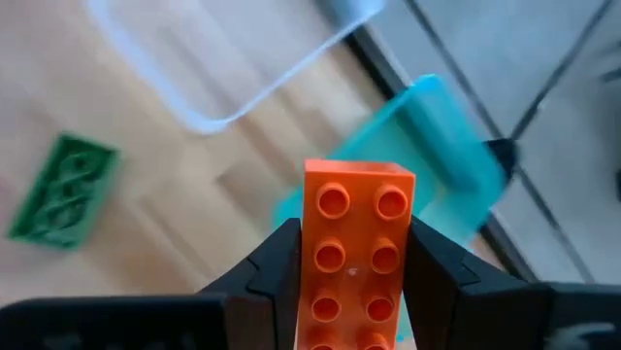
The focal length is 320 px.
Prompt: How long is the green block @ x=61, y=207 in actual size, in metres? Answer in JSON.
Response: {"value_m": 0.063}

